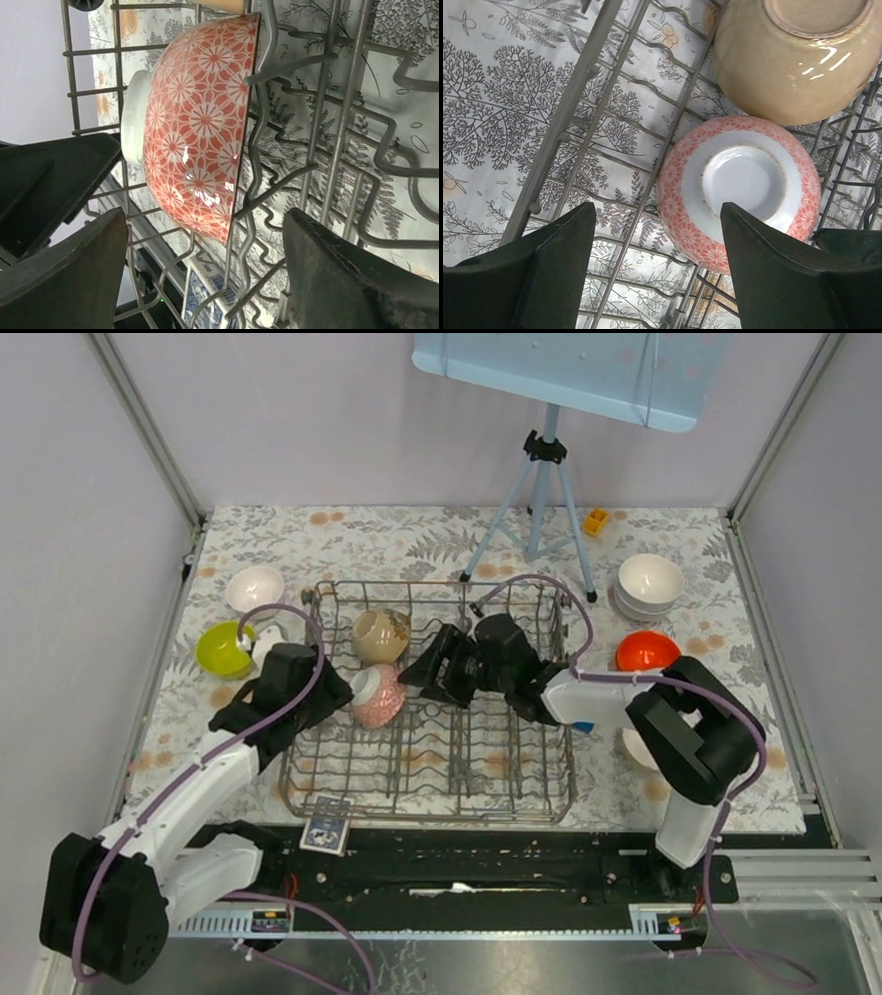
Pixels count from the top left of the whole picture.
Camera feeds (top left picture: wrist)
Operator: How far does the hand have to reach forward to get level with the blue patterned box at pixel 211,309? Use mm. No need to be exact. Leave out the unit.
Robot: 46
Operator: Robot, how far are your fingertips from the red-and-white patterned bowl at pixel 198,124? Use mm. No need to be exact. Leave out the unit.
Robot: 35
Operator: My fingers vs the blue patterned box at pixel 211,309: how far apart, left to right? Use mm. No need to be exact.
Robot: right 5
